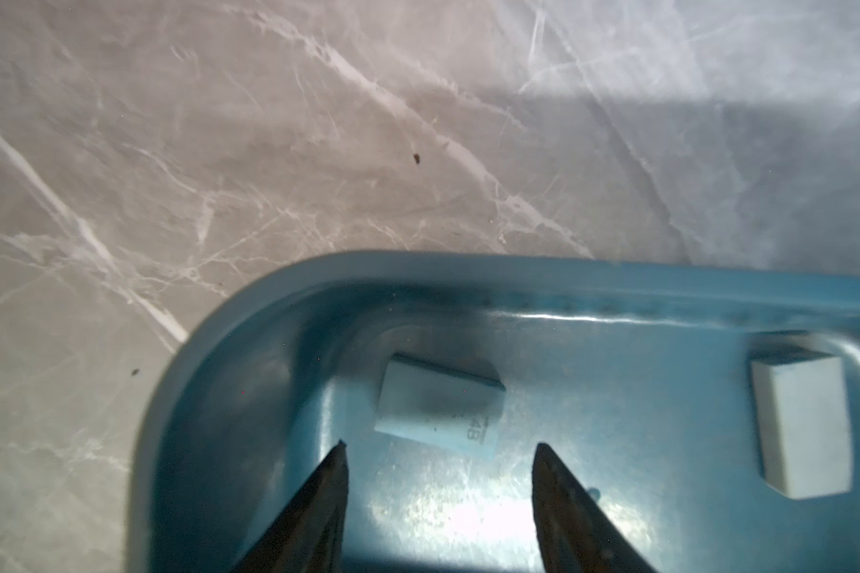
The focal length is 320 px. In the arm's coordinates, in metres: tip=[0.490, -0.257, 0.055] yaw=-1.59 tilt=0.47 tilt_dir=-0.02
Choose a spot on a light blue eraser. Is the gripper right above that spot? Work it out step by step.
Light blue eraser: at (438, 400)
Where the gripper would land: (442, 431)
Gap right in the image ≈ -0.001 m
Gap up in the image ≈ 0.010 m
Image right, in the arm's axes = (cos(yaw), sin(yaw)) = (cos(-1.59), sin(-1.59)) = (-0.019, -1.000)
Image up, in the arm's axes = (-sin(yaw), cos(yaw)) = (1.000, -0.019)
Move = gap right · image right + gap up · image up = -0.001 · (-0.019, -1.000) + 0.010 · (1.000, -0.019) = (0.010, 0.001) m
Goal = tip + move = (0.490, -0.257) + (0.010, 0.001) = (0.500, -0.256) m
Length of the move = √(0.010² + 0.001²) = 0.010 m
Lined up (within 0.02 m)? 0.010 < 0.02, so yes
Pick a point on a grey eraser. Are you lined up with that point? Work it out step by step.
Grey eraser: at (803, 426)
Where the gripper would land: (442, 431)
Gap right in the image ≈ 0.126 m
Gap up in the image ≈ 0.002 m
Image right, in the arm's axes = (cos(yaw), sin(yaw)) = (cos(-1.59), sin(-1.59)) = (-0.019, -1.000)
Image up, in the arm's axes = (-sin(yaw), cos(yaw)) = (1.000, -0.019)
Move = gap right · image right + gap up · image up = 0.126 · (-0.019, -1.000) + 0.002 · (1.000, -0.019) = (0.000, -0.126) m
Goal = tip + move = (0.490, -0.257) + (0.000, -0.126) = (0.490, -0.383) m
Length of the move = √(0.000² + (-0.126)²) = 0.126 m
Lined up (within 0.02 m)? 0.126 ≥ 0.02, so no
